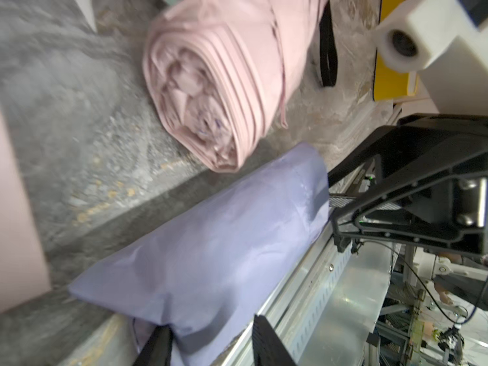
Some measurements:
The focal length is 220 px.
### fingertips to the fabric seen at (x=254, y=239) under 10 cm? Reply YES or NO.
YES.

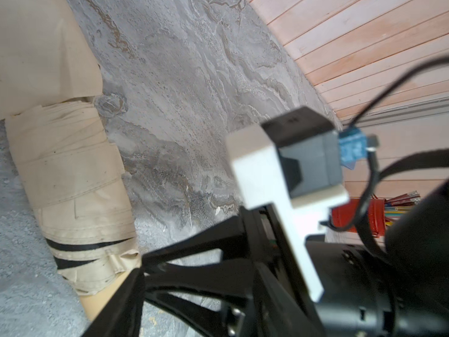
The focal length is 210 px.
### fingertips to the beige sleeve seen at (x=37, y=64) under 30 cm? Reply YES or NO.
YES.

